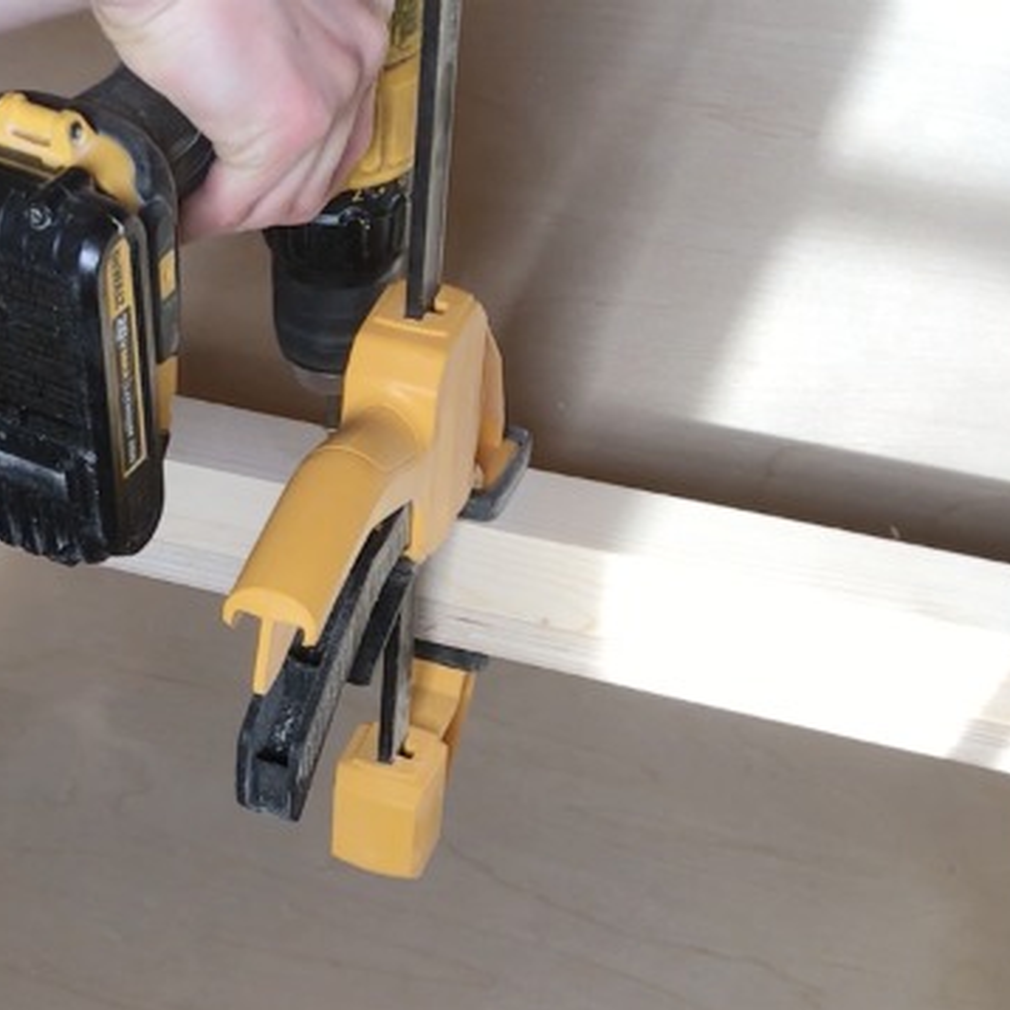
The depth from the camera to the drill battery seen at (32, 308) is 90.6 centimetres.
